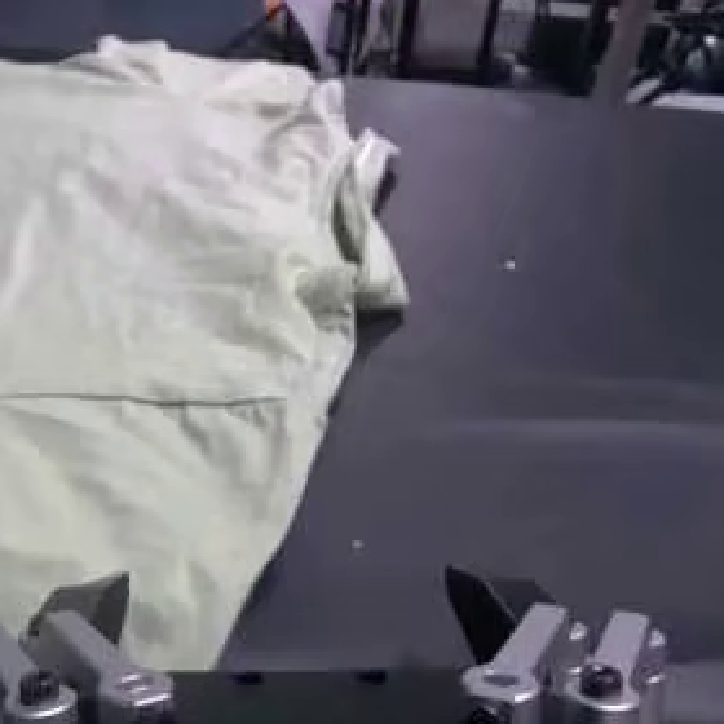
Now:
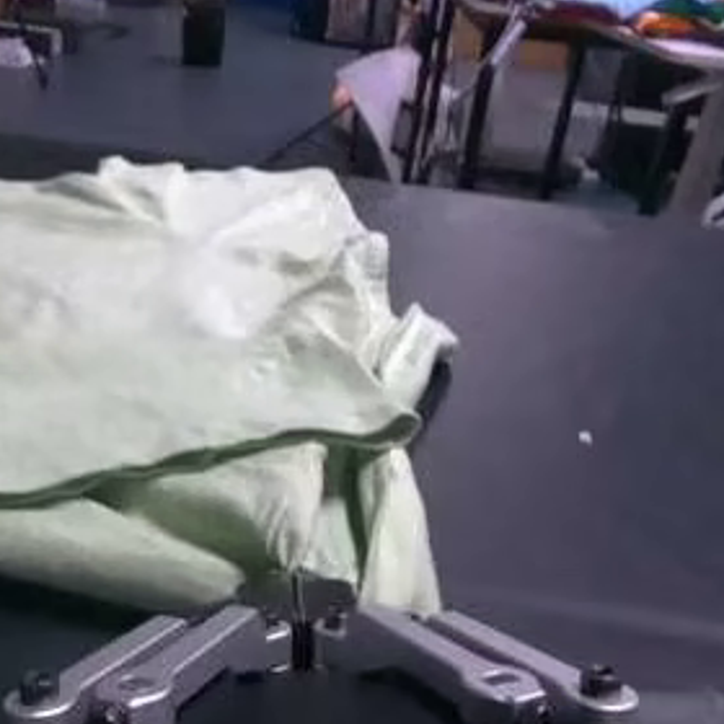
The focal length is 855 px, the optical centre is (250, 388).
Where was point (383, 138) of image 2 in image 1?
[318, 40]
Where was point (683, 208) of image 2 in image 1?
[605, 95]
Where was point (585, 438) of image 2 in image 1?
[510, 266]
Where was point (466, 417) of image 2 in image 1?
[418, 254]
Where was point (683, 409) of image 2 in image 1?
[588, 242]
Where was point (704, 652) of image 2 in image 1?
[596, 396]
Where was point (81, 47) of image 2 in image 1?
out of view
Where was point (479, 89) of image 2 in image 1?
out of view
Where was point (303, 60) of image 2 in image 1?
out of view
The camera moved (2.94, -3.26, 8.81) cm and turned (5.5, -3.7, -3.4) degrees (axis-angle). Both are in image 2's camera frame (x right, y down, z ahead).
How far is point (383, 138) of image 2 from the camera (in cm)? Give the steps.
In image 1: (318, 40)
Lens distortion: small
Without the rotation = (318, 40) rotated by (-5.5, 3.7, 3.4) degrees = (388, 136)
Disparity in x = 388 − 383 = 5 px, too small to triangulate
Depth ≈ 311.6 cm
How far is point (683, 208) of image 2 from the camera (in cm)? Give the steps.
In image 1: (605, 95)
Lens distortion: small
Without the rotation = (605, 95) rotated by (-5.5, 3.7, 3.4) degrees = (676, 200)
Disparity in y = 200 − 208 = -8 px, too small to triangulate
Depth ≈ 155.8 cm
